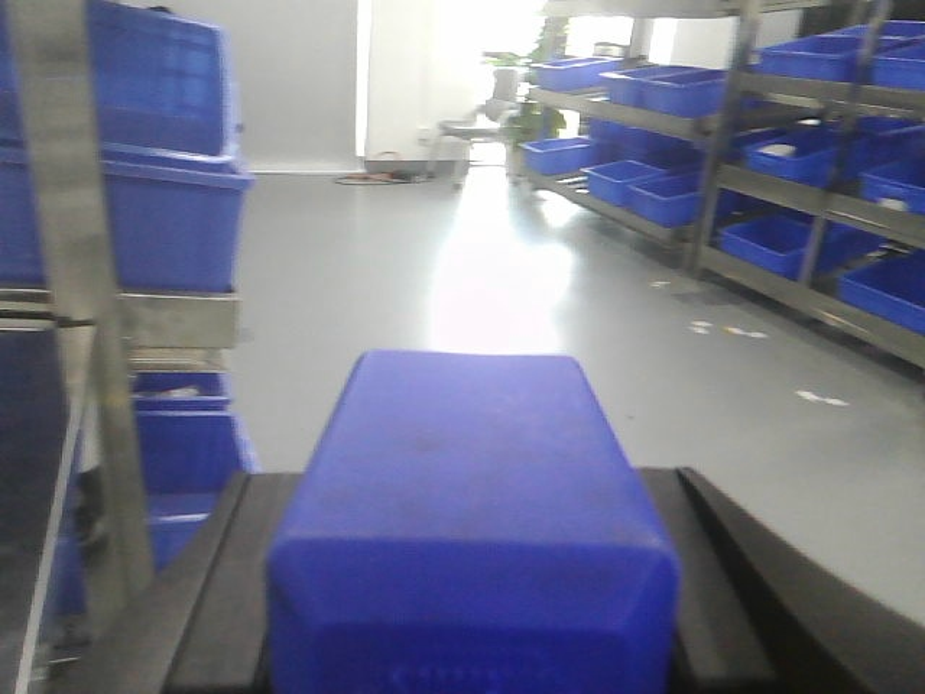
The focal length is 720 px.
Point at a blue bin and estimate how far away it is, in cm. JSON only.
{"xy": [470, 542], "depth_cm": 7.4}
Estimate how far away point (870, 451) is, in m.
2.308
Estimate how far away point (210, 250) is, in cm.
85.0
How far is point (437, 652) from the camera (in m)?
0.069
